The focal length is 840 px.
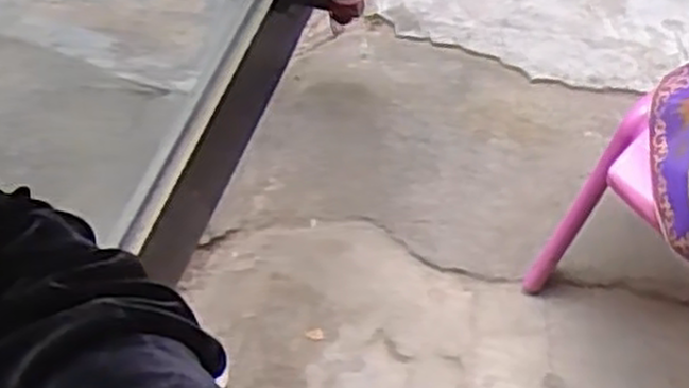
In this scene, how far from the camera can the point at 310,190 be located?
113.6 cm

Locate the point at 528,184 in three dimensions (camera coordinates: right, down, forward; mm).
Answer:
(243, -12, 1089)

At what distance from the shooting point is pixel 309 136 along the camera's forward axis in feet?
3.875

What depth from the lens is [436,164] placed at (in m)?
1.132

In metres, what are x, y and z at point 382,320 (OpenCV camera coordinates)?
(0.049, 0.146, 1.008)

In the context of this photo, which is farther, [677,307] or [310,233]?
[310,233]

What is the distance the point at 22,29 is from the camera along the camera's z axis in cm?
135.8

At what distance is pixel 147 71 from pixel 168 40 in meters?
0.060

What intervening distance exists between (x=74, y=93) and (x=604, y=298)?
0.743 meters

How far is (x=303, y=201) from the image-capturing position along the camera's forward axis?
112.9 cm

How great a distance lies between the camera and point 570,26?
1.229 meters

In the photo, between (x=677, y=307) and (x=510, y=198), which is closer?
(x=677, y=307)

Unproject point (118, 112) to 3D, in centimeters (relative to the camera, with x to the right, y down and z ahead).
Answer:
(-29.8, -11.5, 121.2)

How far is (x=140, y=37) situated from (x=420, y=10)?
41.8cm

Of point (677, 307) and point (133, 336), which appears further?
point (677, 307)

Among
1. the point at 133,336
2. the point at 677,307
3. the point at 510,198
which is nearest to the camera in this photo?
the point at 133,336

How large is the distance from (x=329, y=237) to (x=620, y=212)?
0.369 m

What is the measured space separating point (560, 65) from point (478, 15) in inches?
6.31

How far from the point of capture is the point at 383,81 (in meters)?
1.231

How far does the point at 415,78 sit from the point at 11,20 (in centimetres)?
62.9

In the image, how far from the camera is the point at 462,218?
42.72 inches

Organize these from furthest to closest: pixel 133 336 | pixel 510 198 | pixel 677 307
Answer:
pixel 510 198 > pixel 677 307 > pixel 133 336

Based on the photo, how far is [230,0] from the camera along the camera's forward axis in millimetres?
1339
